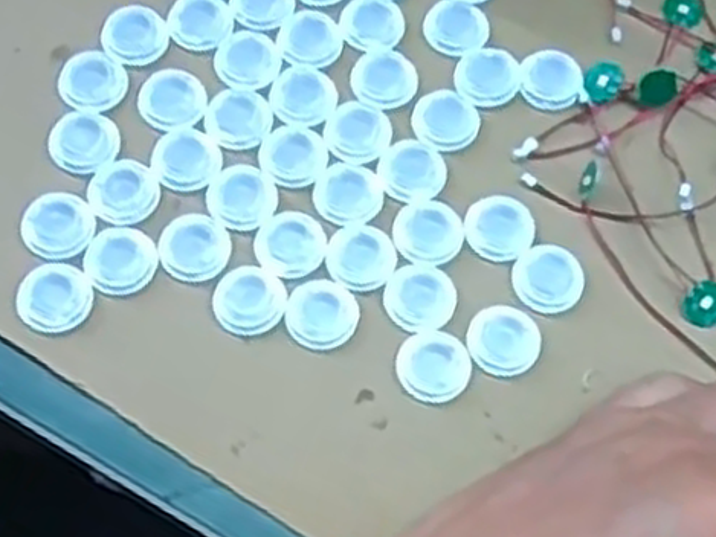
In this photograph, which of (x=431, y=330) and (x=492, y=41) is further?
(x=492, y=41)

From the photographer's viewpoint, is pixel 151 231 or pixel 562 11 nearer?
pixel 151 231

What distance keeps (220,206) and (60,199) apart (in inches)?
2.04

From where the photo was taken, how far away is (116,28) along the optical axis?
1.289ft

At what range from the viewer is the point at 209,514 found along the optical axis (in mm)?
338

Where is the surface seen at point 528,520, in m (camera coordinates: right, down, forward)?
(0.044, 0.065, 0.288)

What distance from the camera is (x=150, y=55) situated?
0.392 metres

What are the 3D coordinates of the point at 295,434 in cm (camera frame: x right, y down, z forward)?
(-1.9, 5.1, 34.5)

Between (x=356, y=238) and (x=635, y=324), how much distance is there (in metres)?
0.094

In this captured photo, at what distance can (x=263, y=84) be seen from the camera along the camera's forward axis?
391 mm

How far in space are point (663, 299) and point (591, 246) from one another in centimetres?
2.9

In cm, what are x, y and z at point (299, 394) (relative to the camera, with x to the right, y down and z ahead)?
(-1.8, 3.9, 34.9)

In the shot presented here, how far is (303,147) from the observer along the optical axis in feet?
1.251

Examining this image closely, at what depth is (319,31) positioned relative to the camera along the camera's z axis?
1.311 ft

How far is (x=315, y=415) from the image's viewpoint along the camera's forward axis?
0.348 meters

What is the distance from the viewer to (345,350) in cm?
35.5

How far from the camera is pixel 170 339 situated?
1.161ft

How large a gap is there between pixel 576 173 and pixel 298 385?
0.119 meters

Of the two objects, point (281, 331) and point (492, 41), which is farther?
point (492, 41)

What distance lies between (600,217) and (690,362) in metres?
0.056
